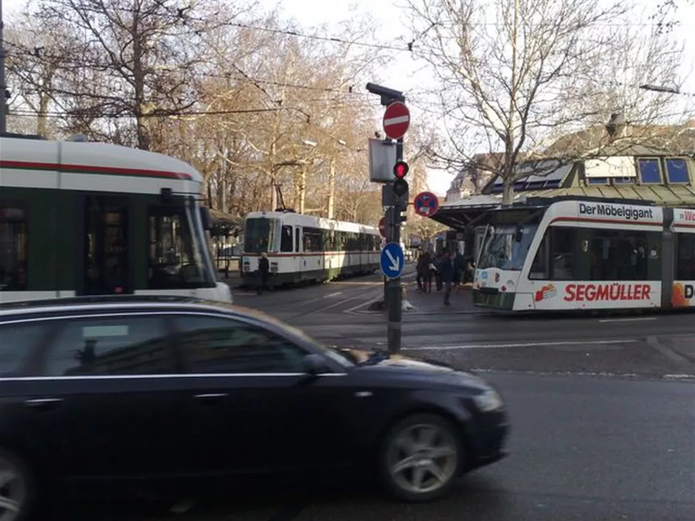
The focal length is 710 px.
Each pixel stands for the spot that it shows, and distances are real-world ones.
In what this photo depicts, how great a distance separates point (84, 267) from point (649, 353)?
9431 millimetres

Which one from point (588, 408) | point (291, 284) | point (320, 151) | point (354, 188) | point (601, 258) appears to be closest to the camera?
point (588, 408)

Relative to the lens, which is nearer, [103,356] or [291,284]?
[103,356]

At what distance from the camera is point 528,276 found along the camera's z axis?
17487 millimetres

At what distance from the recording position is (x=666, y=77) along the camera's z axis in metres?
25.5

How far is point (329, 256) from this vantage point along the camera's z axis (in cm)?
3631

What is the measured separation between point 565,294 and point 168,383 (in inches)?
593

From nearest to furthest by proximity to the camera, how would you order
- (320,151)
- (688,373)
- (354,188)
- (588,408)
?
(588,408) < (688,373) < (320,151) < (354,188)

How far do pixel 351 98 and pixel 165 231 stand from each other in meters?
36.5

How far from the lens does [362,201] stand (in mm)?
72313

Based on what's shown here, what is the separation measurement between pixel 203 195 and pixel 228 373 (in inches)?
206

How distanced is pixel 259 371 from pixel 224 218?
30.7 m

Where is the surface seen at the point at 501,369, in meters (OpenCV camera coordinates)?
(2.33, 1.65, 10.80)

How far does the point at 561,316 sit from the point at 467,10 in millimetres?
11556

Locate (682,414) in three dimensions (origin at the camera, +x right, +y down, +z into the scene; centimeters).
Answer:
(358, 165, 762)

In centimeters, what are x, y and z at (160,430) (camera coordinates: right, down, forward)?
(-113, 103, 432)

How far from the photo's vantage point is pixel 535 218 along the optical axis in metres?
17.5

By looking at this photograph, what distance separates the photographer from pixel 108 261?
8686 mm

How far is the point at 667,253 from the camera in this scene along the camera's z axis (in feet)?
63.5

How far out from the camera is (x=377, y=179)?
11258 mm

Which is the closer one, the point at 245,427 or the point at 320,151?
the point at 245,427

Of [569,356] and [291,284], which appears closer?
[569,356]

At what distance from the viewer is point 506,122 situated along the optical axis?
24972mm
